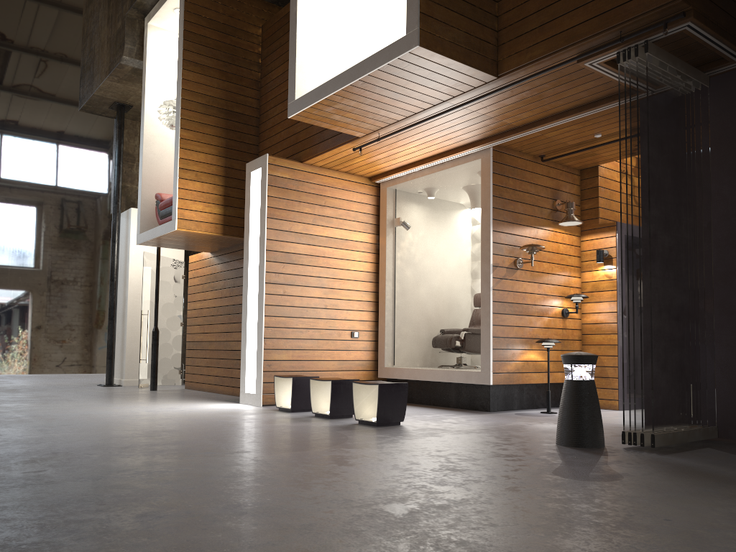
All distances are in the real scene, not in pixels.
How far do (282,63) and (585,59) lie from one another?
15.7 ft

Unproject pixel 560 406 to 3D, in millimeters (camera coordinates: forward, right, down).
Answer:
(4792, 1453, 742)

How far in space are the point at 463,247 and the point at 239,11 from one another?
15.3 feet

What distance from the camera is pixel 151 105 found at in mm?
9645

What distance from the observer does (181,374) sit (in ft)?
38.9

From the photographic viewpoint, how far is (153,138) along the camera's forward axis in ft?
31.6

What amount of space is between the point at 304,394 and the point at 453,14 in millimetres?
4045

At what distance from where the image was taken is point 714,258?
537 cm

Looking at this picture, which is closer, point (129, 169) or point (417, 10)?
point (417, 10)

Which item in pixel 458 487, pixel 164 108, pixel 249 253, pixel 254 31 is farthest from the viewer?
pixel 164 108

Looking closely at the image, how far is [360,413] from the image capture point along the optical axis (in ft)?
19.7

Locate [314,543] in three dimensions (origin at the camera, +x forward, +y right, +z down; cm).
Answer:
(225, -19, 83)

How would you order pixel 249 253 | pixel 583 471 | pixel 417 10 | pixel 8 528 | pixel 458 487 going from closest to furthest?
1. pixel 8 528
2. pixel 458 487
3. pixel 583 471
4. pixel 417 10
5. pixel 249 253

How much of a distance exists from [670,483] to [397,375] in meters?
5.10

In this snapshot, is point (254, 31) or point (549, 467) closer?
point (549, 467)

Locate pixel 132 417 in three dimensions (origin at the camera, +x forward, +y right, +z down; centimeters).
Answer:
(627, -232, 108)

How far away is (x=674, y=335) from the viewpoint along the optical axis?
15.5 feet

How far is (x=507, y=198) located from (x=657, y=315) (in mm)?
3129

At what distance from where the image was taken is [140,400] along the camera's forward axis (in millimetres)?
8243

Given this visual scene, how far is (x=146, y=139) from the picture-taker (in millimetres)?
9571

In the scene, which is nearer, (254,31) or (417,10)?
(417,10)

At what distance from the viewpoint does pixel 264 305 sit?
7.70 metres

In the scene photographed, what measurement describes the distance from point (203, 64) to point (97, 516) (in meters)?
7.42
